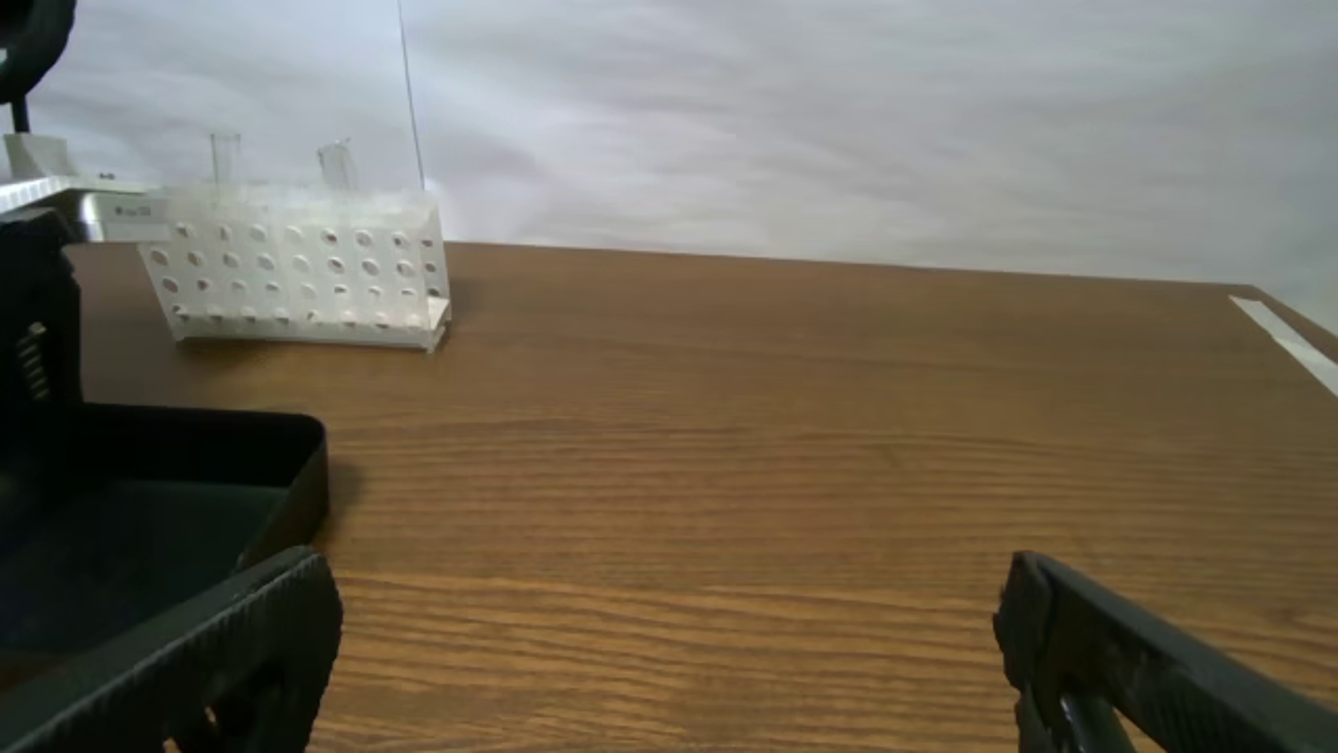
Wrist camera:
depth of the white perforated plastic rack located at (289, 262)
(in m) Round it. 0.43 meters
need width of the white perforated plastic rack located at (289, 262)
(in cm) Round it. 10 centimeters
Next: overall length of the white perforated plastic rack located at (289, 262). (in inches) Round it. 7 inches
